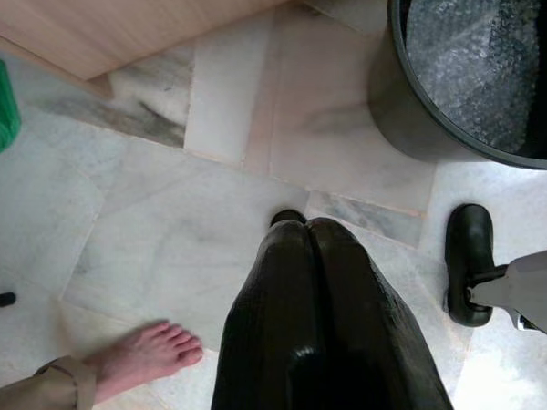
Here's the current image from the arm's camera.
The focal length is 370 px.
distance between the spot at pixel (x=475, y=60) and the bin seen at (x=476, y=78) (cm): 2.4
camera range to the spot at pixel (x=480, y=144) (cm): 33.3
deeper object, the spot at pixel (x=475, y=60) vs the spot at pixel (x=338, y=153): spot at pixel (x=338, y=153)
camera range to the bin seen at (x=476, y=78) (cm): 51.1
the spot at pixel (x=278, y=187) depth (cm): 62.7
